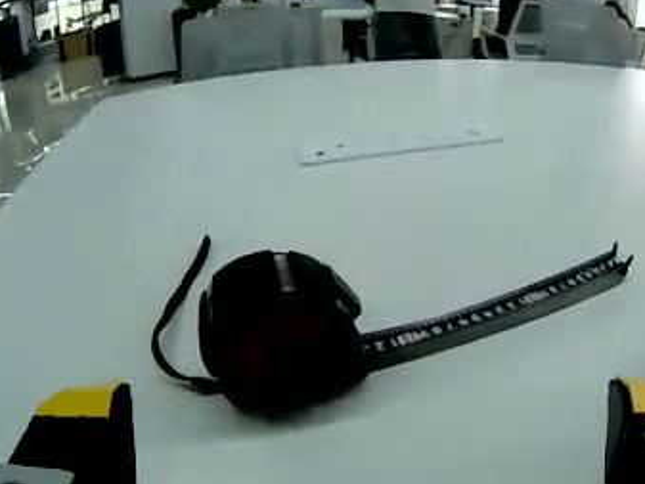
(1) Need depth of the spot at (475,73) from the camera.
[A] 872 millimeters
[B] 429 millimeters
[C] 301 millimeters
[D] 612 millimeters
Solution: [A]
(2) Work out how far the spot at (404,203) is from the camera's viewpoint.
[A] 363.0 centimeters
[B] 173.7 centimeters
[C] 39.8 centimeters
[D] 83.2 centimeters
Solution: [C]
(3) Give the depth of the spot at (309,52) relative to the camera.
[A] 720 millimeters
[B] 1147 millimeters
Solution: [B]
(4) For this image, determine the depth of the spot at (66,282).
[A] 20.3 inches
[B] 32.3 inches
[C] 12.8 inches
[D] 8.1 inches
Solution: [C]
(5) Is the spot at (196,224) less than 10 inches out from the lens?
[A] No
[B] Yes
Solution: [A]
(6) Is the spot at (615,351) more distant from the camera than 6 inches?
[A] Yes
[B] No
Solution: [A]
